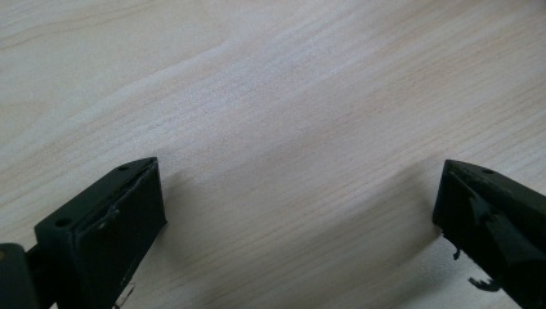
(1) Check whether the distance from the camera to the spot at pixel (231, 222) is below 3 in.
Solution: nope
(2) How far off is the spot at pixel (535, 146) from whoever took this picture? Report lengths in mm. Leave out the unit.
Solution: 101
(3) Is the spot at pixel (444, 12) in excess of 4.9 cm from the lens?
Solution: yep
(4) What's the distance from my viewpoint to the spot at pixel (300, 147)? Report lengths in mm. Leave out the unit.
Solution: 101
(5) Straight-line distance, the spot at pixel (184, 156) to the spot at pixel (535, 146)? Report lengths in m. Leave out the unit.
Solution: 0.13
